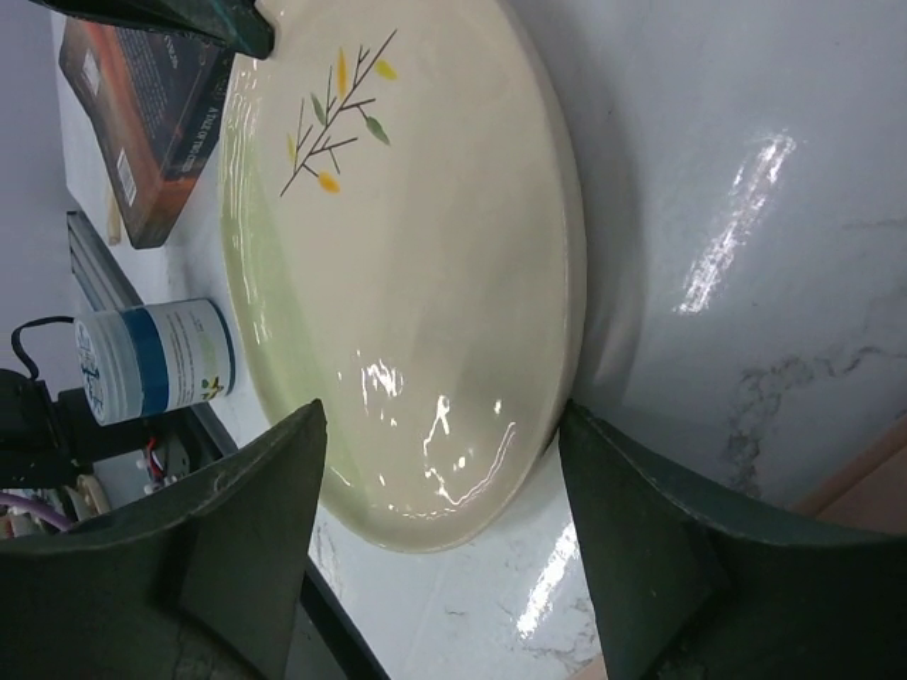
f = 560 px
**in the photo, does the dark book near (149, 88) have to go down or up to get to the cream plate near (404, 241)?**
Down

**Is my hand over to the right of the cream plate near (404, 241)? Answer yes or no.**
Yes

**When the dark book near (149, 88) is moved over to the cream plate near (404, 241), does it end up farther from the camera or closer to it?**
Closer

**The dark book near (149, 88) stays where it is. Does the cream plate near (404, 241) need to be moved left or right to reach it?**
Left

